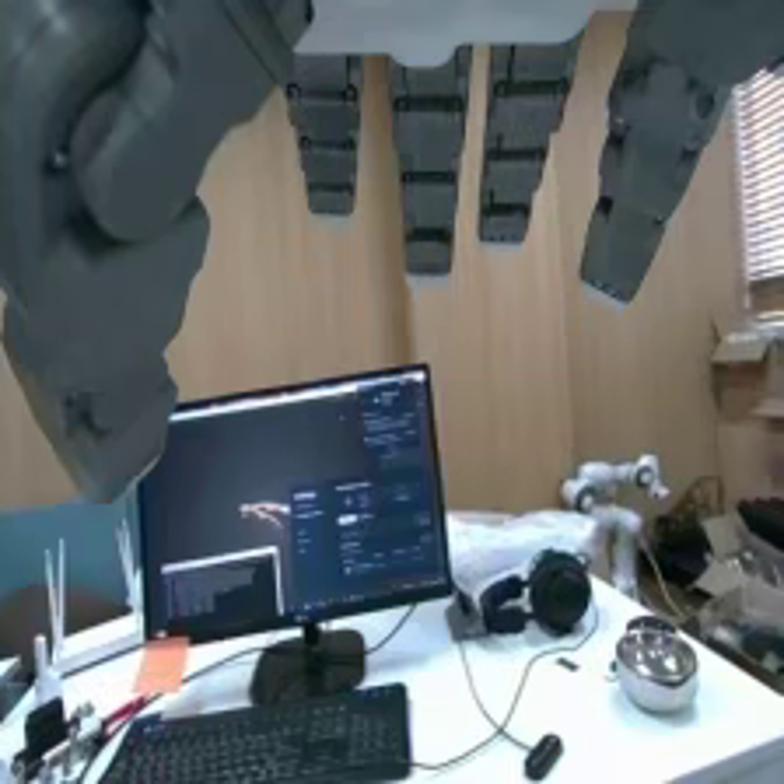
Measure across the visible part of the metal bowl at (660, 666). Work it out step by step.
Actual span ≈ 10.6 cm
Endpoints: (617, 666), (694, 666)
Span in pixels = 694 - 617 = 77 px
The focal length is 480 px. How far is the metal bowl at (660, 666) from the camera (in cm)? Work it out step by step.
Depth = focal length * actual span / span in pixels = 480 * 10.6 / 77 = 66.1 cm
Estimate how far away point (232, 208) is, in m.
2.563
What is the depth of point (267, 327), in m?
2.618
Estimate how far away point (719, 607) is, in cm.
196.6
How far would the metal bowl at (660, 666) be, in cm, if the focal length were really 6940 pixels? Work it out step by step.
Depth = focal length * actual span / span in pixels = 6940 * 10.6 / 77 = 955.4 cm
